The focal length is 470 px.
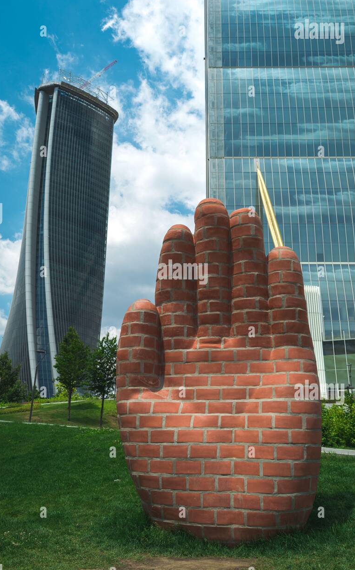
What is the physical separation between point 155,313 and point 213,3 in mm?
80334

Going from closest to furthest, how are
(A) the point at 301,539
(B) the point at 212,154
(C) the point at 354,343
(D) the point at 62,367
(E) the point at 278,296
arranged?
(A) the point at 301,539 → (E) the point at 278,296 → (D) the point at 62,367 → (C) the point at 354,343 → (B) the point at 212,154

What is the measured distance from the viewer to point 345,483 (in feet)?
26.5

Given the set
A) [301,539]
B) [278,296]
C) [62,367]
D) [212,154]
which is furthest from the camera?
[212,154]

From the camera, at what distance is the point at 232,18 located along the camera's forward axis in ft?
235

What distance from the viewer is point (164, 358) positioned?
19.0 ft

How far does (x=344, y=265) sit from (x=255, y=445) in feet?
191

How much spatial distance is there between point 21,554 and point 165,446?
185 centimetres

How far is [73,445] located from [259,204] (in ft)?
171

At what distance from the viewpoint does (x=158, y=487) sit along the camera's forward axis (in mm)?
5234

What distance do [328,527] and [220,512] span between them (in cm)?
145

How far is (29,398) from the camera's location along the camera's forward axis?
2165 inches

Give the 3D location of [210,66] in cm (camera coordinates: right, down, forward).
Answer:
(479, -3178, 6906)

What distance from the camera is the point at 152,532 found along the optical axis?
5.14 m

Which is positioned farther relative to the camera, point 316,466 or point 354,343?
point 354,343

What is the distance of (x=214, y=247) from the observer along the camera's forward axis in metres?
5.98

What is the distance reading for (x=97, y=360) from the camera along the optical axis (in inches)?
1218

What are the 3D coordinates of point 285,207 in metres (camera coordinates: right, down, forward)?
(14.14, -10.08, 61.76)

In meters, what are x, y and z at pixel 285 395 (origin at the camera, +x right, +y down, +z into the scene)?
(1.20, 1.23, 5.17)

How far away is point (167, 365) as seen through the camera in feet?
18.9

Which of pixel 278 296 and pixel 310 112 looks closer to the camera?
pixel 278 296

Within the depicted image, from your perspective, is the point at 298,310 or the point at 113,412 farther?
the point at 113,412

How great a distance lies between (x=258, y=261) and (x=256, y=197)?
5873 centimetres
